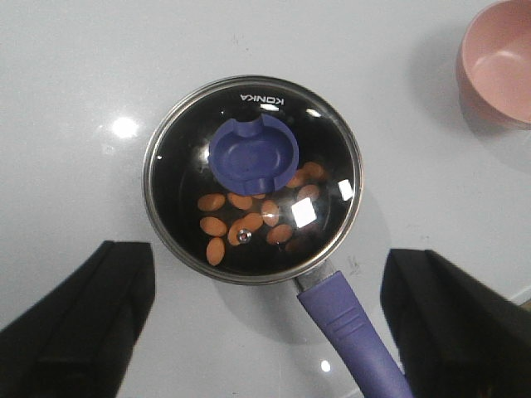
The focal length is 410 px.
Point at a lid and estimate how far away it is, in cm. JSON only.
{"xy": [253, 165], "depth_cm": 27.3}
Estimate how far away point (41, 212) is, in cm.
39.4
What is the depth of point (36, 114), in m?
0.419
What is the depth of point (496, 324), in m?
0.074
